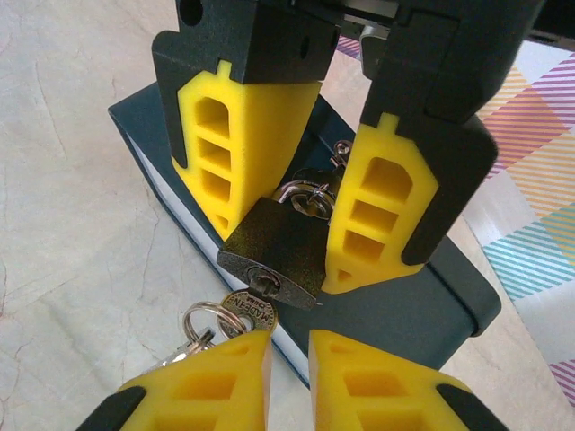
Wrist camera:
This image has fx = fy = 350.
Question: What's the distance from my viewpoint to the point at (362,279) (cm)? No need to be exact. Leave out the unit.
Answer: 10

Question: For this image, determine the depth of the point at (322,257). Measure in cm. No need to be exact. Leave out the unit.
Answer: 11

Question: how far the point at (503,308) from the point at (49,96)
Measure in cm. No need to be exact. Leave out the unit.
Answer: 54

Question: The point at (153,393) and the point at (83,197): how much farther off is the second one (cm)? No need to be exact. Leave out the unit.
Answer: 16

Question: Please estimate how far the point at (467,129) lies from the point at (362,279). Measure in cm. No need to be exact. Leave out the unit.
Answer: 5

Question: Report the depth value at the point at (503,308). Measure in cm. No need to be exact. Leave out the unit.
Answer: 46

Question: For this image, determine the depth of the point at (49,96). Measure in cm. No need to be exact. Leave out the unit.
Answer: 25

